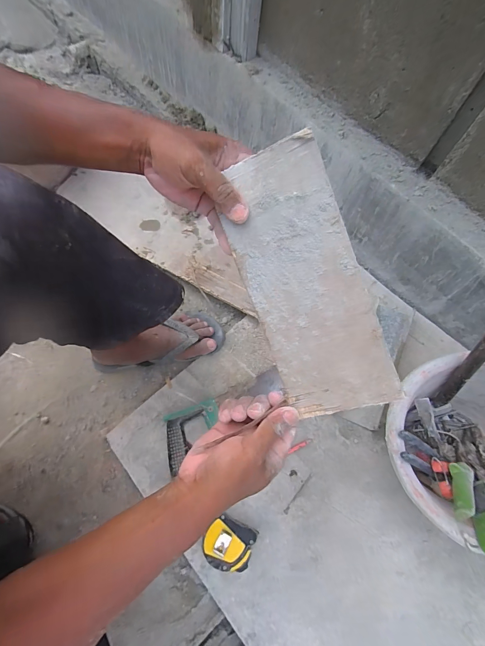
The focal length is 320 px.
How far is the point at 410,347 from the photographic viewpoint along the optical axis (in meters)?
0.620

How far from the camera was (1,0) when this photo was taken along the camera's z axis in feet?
3.578

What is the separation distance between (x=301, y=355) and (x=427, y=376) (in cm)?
27.3

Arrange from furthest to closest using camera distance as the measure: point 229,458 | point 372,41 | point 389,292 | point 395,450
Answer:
point 389,292 > point 372,41 > point 395,450 > point 229,458

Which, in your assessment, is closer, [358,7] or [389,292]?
[358,7]

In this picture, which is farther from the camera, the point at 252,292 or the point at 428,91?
the point at 428,91

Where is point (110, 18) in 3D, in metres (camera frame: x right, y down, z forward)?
(-0.373, -0.864, 0.919)

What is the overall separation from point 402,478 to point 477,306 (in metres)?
0.328

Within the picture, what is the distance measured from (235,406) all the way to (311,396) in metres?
0.074

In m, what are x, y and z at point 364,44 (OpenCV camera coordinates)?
(0.185, -0.424, 0.492)

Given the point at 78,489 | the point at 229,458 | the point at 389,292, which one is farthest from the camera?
the point at 389,292

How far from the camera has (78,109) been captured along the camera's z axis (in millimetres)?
277

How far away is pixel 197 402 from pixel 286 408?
13.22 inches

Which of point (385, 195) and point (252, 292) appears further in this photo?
point (385, 195)

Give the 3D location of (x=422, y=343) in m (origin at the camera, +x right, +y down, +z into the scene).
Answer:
(0.346, 0.040, 0.623)

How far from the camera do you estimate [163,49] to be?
0.790 meters

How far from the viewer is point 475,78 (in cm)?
42.7

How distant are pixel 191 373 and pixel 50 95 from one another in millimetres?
469

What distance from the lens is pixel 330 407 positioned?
0.983ft

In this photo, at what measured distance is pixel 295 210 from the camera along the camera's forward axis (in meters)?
0.274

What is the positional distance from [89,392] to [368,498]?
1.732 feet

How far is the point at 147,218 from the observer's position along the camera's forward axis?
74.9 centimetres

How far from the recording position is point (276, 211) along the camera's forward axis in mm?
279
